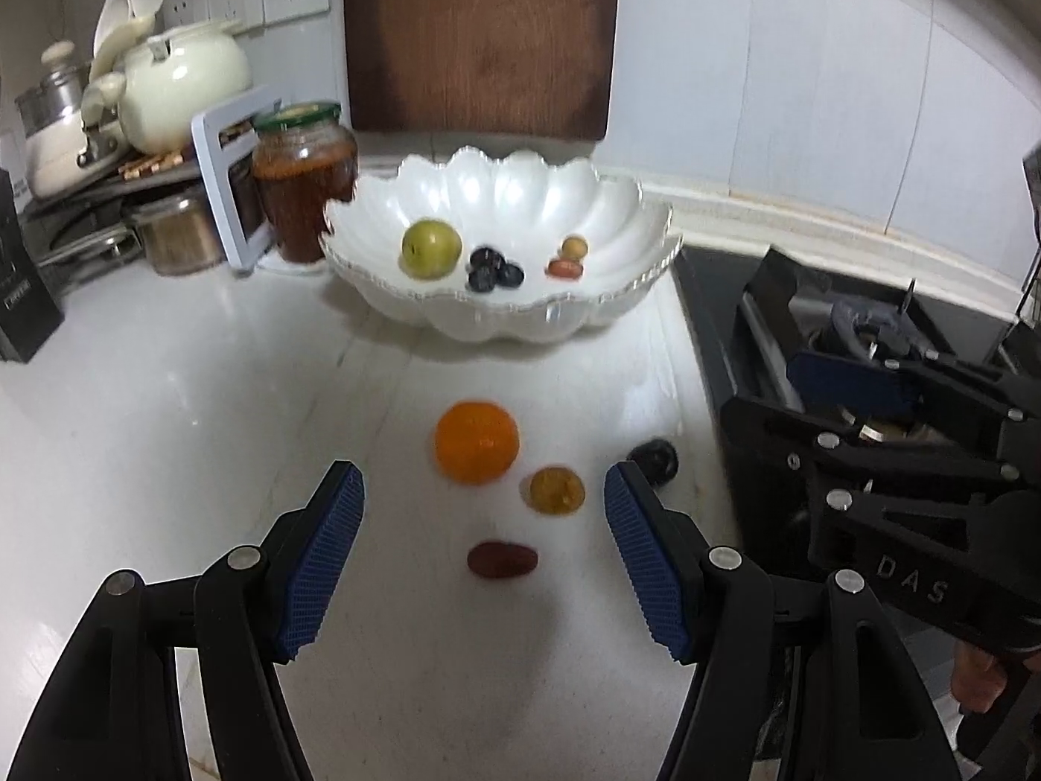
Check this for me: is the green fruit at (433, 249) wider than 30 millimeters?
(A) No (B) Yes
B
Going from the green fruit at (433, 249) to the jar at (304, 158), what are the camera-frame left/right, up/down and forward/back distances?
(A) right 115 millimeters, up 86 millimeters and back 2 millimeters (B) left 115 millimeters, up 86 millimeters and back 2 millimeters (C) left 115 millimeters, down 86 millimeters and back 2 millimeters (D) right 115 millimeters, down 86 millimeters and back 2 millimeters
B
